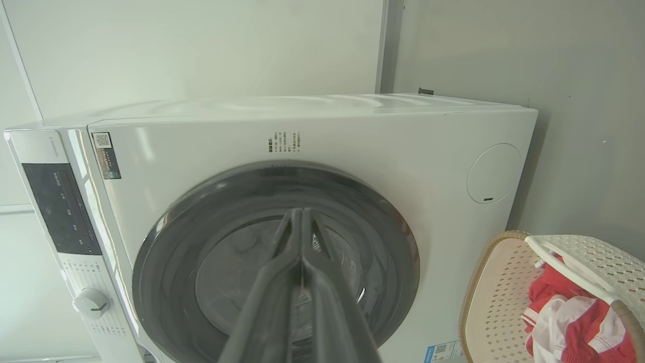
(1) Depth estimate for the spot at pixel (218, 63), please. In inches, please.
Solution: 38.3 inches.
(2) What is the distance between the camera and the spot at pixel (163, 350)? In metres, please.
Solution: 0.457 metres.
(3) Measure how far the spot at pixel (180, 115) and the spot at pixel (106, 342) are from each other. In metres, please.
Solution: 0.511 metres.
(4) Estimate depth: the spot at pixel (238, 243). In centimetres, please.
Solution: 47.3 centimetres.
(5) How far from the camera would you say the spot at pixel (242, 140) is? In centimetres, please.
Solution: 40.6 centimetres.
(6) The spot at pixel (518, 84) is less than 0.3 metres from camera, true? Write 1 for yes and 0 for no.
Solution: 0
